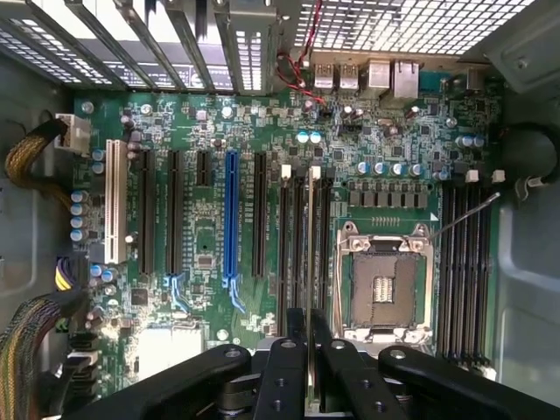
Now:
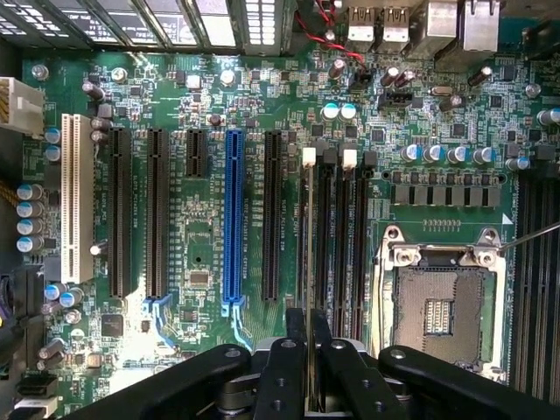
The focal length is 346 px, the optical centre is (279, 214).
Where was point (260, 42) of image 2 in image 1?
[250, 87]
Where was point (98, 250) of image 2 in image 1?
[131, 239]
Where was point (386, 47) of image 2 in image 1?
[343, 91]
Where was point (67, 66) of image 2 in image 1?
[107, 103]
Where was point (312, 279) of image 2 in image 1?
[290, 262]
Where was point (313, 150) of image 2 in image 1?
[289, 166]
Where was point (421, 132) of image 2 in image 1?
[370, 152]
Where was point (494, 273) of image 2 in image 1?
[425, 257]
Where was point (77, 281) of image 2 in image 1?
[116, 262]
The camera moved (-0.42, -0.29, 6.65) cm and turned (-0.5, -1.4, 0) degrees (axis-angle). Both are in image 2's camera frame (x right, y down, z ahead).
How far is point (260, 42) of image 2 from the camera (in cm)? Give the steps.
Same point in image 1: (250, 87)
Lens distortion: small
Without the rotation = (250, 87) rotated by (0.5, 1.4, 0) degrees = (258, 84)
Shift in y = 84 - 42 = 42 px
Pixels from centre = 84 - 214 = -130 px
Depth = (focal length * move down - pixels from centre * move ahead) / shift = (346 * (-0.29) - (-130) * 6.65) / 42 = (-100.34 - (-864.5)) / 42 = 764.16 / 42 = 18.2 cm
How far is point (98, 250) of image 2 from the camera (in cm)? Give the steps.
Same point in image 1: (131, 239)
Lens distortion: small
Without the rotation = (131, 239) rotated by (0.5, 1.4, 0) degrees = (141, 236)
Shift in x = 141 - 98 = 43 px
Pixels from centre = 141 - 279 = -138 px
Depth = (focal length * move right - pixels from centre * move ahead) / shift = (346 * (-0.42) - (-138) * 6.65) / 43 = (-145.32 - (-917.7)) / 43 = 772.38 / 43 = 18.0 cm
